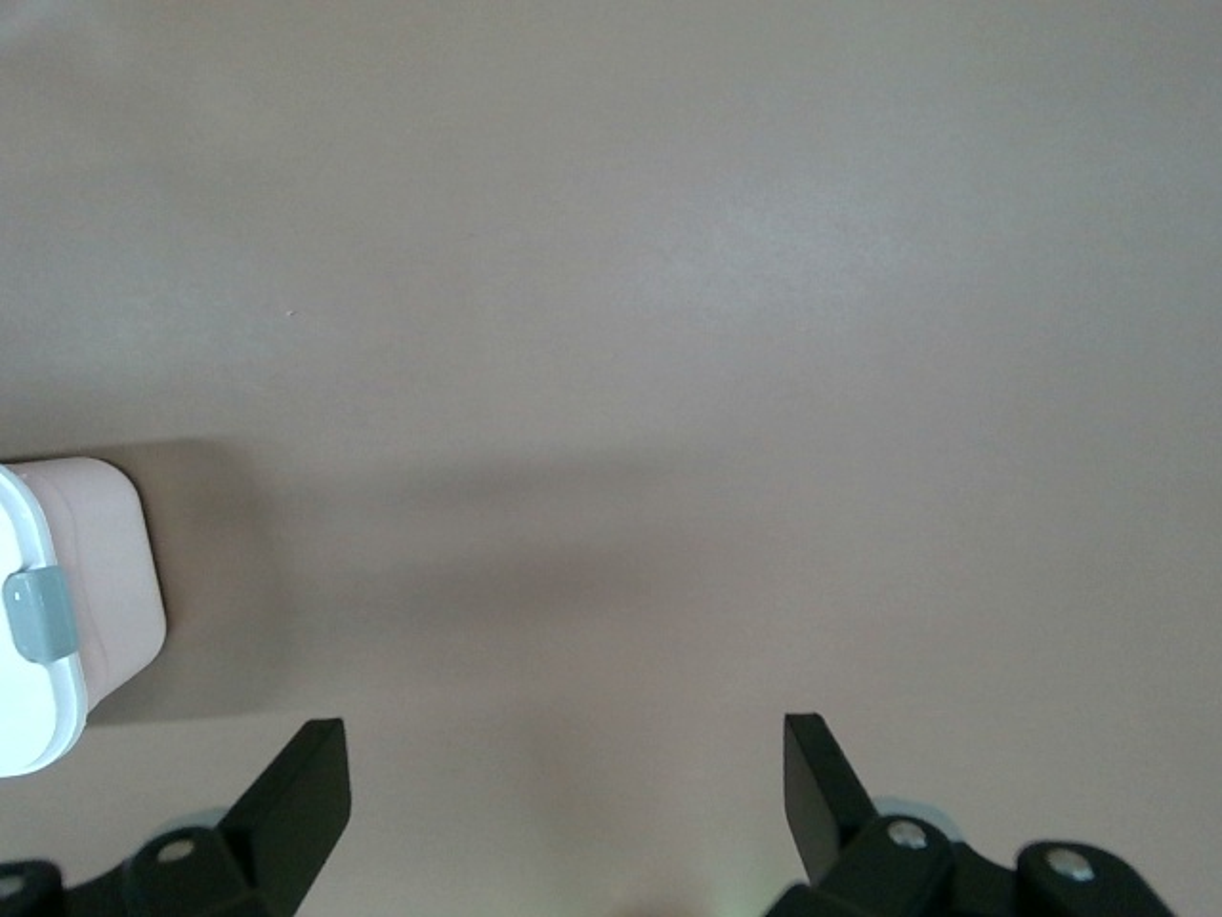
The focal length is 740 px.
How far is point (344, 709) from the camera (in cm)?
66.4
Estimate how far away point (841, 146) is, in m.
0.557
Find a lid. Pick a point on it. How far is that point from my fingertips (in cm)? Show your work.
Where the fingertips would meet: pixel (566, 730), depth ≈ 16.4 cm
Lid: pixel (44, 705), depth ≈ 51.4 cm
Forward = object depth - fingertip depth = 51.4 - 16.4 = 35.0 cm
Right of the fingertips ≈ -39.0 cm
Down from the fingertips ≈ 11.2 cm
Straight-line distance = √(forward² + right² + down²) = √(35.0² + (-39.0)² + 11.2²) = 53.6 cm
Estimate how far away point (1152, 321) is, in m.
0.562
